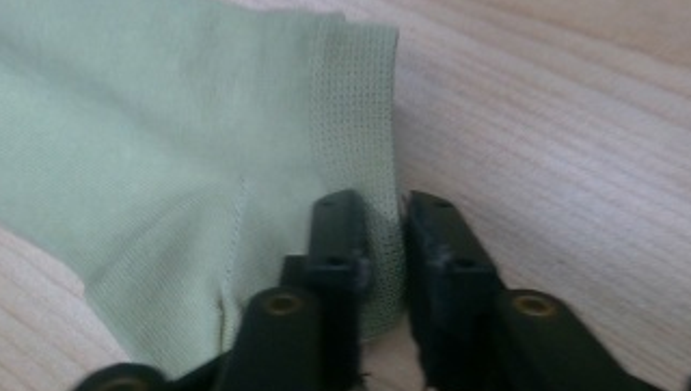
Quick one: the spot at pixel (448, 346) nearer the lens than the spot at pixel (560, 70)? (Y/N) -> Y
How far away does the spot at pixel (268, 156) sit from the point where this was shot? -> 10.6 cm
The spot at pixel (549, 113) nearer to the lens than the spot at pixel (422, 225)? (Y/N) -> N
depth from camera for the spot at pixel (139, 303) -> 10.0 cm
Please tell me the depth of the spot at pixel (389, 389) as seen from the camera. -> 11.5 cm
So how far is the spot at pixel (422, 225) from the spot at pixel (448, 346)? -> 2.2 cm
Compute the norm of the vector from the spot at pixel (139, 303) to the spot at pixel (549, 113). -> 11.0 cm
